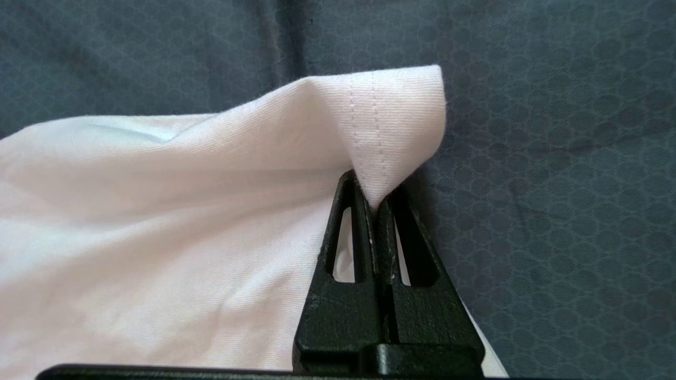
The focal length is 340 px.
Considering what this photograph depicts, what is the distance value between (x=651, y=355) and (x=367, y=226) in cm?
10.0

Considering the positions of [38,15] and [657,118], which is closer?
[657,118]

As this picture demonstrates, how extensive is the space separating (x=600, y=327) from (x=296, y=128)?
0.389 feet

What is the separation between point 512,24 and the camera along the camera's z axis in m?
0.12

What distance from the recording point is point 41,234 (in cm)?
15.1

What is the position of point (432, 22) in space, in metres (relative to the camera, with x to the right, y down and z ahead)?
(0.036, -0.065, 0.130)

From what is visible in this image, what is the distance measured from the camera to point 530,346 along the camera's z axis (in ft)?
0.38

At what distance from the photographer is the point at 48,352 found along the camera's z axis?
149mm

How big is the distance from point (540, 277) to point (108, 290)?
0.559 ft

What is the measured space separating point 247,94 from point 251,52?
0.058 feet

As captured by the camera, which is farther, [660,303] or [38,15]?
[38,15]

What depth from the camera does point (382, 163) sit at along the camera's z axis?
3.99 inches

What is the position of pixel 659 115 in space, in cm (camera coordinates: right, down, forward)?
(10.3, -2.4, 10.8)

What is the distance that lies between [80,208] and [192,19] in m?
0.09

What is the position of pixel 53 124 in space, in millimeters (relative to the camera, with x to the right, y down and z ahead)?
(-127, -30, 149)

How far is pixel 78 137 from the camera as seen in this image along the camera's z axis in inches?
5.24

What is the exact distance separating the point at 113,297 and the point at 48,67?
117 mm

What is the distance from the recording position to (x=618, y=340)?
0.357 feet

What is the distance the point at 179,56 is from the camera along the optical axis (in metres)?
0.15

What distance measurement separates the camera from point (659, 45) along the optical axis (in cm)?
10.8
